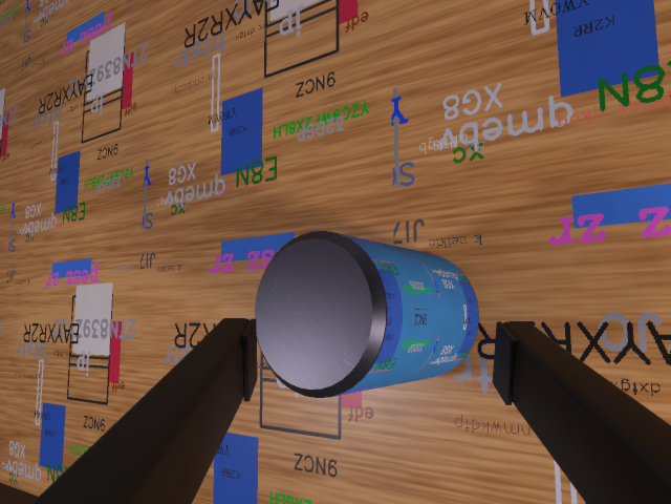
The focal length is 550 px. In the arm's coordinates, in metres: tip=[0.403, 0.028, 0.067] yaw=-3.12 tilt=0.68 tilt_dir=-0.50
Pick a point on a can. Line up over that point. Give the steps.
Can: at (361, 315)
Where the gripper would land, going straight down: (534, 337)
Error right in the picture ≈ -0.038 m
Error up in the picture ≈ 0.011 m
Picture right, in the arm's axes = (cos(yaw), sin(yaw)) = (cos(-3.12), sin(-3.12)) = (-1.000, -0.022)
Picture up, in the arm's axes = (-sin(yaw), cos(yaw)) = (0.022, -1.000)
Move = error right * picture right + error up * picture up = -0.038 * (-1.000, -0.022) + 0.011 * (0.022, -1.000) = (0.038, -0.010) m
New position = tip + move = (0.403, 0.028) + (0.038, -0.010) = (0.441, 0.018) m
Distance to move = sqrt(0.038^2 + (-0.010)^2) = 0.039 m
Lined up before moving (within 0.02 m)? 0.039 >= 0.02, so no
